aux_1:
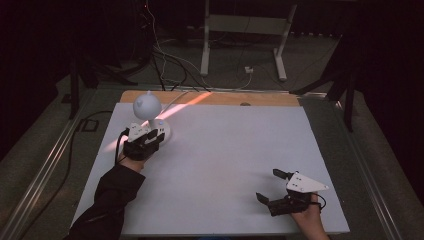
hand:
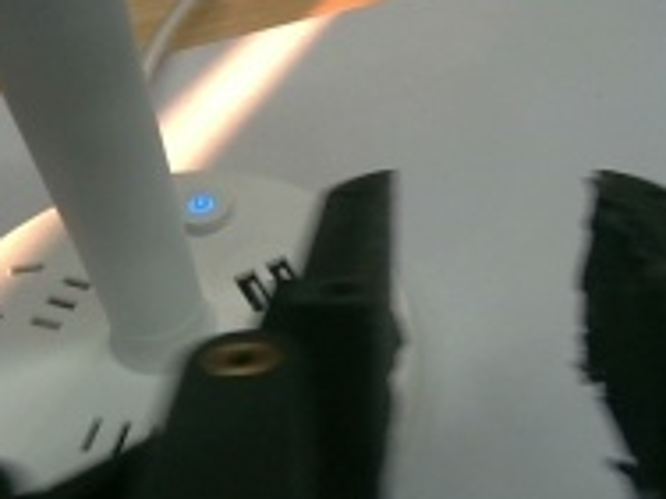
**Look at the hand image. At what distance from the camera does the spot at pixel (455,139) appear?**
Approximately 0.277 m

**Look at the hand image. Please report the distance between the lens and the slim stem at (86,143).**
Approximately 0.135 m

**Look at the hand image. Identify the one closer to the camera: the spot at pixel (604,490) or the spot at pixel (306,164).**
The spot at pixel (604,490)

